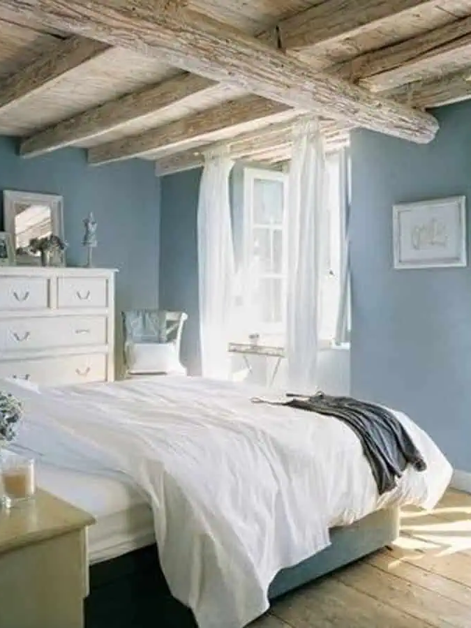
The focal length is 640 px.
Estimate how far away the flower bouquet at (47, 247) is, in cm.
525.8
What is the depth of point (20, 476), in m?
1.767
